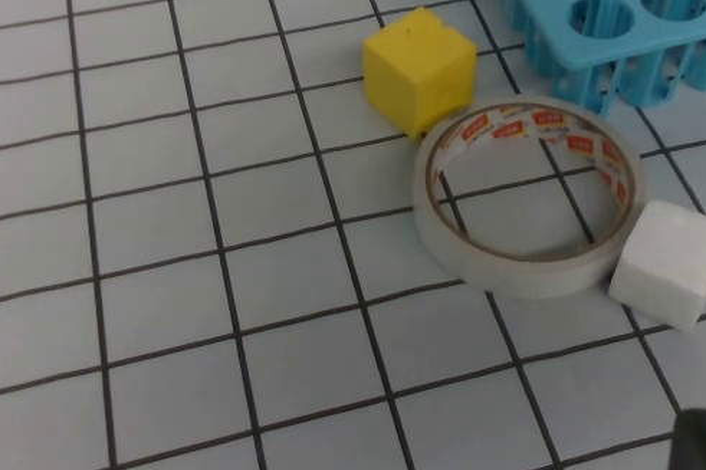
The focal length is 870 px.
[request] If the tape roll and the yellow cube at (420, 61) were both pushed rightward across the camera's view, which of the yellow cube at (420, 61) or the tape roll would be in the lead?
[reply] The tape roll
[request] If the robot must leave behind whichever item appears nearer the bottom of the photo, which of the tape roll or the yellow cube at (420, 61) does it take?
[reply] The yellow cube
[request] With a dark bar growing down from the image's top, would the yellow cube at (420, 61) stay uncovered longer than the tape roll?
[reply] No
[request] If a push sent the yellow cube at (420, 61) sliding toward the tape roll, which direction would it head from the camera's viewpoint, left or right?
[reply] Right
